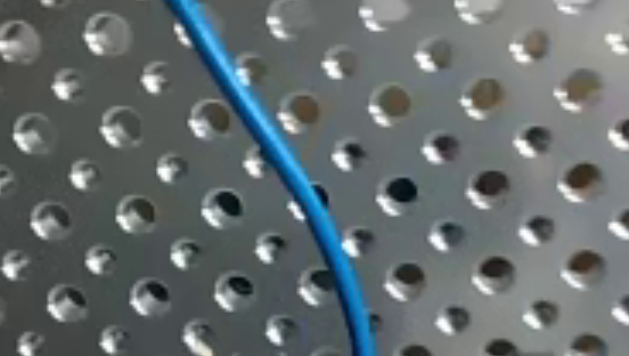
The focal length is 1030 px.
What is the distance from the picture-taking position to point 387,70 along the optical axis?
0.731 feet

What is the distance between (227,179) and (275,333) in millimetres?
38

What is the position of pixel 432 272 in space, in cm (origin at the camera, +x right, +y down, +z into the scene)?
(2.7, 2.1, 23.1)

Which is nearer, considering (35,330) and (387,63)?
(387,63)

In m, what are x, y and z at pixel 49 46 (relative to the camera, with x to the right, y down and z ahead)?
(-0.057, -0.028, 0.232)

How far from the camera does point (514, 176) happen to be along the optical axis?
224 mm

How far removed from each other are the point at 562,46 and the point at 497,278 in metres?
0.054

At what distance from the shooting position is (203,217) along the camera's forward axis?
23.5 cm

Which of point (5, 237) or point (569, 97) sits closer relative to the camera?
point (569, 97)

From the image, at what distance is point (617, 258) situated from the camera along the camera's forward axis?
225 mm

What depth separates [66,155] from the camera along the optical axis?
0.237 m

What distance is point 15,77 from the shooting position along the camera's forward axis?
9.22 inches

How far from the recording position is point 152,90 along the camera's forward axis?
0.757 ft

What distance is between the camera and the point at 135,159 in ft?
0.770

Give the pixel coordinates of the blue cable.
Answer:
(254,128)

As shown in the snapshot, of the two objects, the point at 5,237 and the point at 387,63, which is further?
the point at 5,237

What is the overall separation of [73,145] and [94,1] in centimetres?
3.2

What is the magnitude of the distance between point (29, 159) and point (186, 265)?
42mm
